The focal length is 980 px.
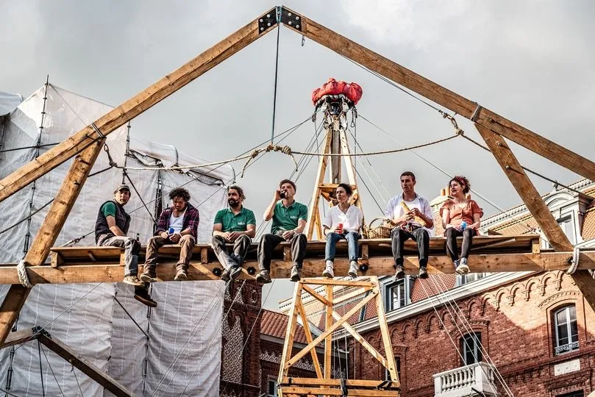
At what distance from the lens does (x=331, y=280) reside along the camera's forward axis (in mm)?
17641

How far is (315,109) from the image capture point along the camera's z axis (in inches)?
821

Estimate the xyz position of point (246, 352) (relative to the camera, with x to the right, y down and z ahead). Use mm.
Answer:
(-1481, 4433, 28094)

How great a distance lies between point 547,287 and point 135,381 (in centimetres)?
1156

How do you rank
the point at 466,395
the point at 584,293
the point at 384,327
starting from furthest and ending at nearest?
the point at 466,395
the point at 384,327
the point at 584,293

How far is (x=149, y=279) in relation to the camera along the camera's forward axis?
12836 mm

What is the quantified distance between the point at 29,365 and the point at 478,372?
12.3m

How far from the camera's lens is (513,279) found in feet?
89.9

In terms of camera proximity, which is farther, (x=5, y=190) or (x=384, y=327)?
(x=384, y=327)

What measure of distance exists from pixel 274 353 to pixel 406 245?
17156 millimetres

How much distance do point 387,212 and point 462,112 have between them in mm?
2111

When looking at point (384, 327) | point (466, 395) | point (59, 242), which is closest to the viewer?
point (384, 327)

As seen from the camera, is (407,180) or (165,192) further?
(165,192)

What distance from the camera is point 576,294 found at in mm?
25828

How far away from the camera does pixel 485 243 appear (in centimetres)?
1294

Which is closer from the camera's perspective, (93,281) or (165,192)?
(93,281)

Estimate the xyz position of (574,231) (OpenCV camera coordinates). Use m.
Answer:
(7.54, 0.91, 26.56)

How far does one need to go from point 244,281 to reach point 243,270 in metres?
15.1

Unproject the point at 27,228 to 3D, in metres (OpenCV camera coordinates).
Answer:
(-5.65, 0.62, 20.45)

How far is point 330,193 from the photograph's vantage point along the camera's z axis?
19516 millimetres

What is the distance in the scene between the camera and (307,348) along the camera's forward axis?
16.9 metres

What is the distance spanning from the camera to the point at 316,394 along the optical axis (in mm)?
16719

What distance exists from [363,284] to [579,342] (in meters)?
9.17
